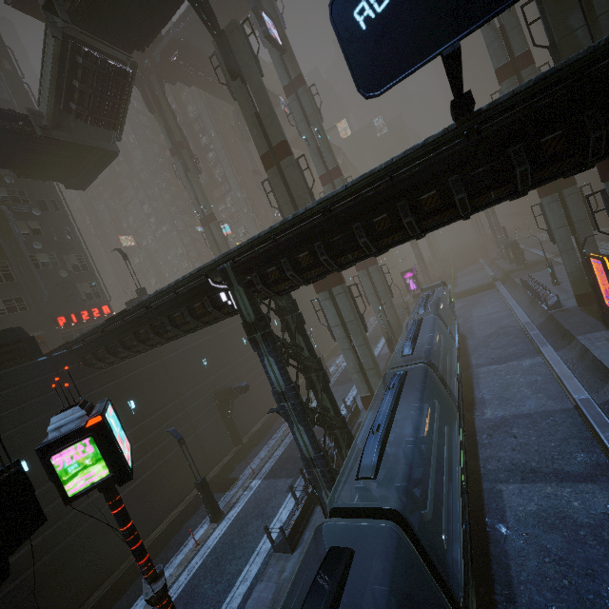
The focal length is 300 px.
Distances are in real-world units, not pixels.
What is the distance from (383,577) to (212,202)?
61.8m

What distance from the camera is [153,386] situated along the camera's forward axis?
21109 mm

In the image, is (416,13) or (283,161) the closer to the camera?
(416,13)

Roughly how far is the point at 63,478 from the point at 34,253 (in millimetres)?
28592

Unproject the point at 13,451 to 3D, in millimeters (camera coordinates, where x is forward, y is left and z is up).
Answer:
(14508, 13850, -7005)

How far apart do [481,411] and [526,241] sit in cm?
6284

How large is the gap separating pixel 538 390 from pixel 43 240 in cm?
3958

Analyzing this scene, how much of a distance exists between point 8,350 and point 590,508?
26.5m

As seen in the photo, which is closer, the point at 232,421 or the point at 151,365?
the point at 151,365

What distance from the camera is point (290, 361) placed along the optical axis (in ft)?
115

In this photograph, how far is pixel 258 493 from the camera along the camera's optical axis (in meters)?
17.7

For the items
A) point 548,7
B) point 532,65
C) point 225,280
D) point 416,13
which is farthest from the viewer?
point 532,65

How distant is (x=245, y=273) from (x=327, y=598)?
8.88 metres

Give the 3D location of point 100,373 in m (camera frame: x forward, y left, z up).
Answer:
(18.42, 12.35, -4.17)

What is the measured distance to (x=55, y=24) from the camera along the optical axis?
17.7 m

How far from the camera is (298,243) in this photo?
9711mm

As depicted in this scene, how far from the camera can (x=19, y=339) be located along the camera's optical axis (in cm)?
1614

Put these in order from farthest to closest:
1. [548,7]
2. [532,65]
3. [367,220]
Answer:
[532,65] → [548,7] → [367,220]

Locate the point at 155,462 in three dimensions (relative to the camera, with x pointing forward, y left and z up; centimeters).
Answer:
(1944, 951, -1011)

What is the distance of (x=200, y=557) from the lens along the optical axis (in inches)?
577

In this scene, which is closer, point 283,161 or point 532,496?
point 532,496

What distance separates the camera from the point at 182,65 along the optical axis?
3731 cm

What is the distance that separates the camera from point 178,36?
3444 centimetres
